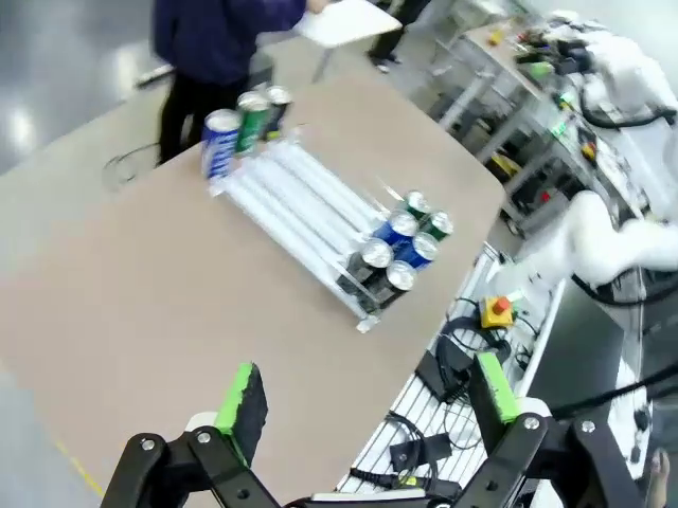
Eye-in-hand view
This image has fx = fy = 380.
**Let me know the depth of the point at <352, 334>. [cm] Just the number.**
65.3

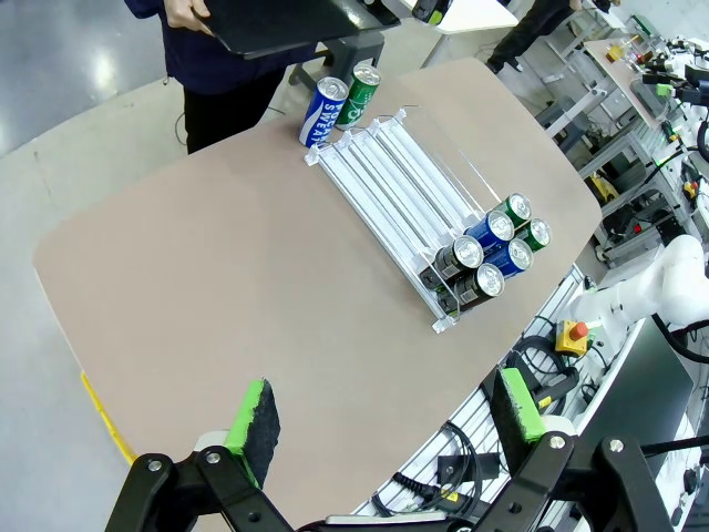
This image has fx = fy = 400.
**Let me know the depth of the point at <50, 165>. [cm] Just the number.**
135.0

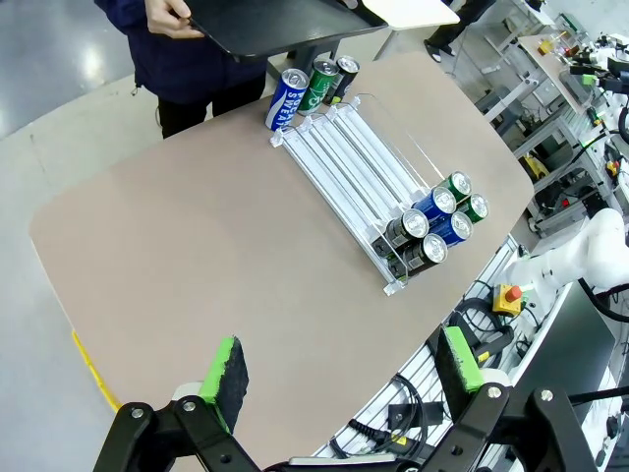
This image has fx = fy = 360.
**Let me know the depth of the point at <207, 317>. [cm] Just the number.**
53.3

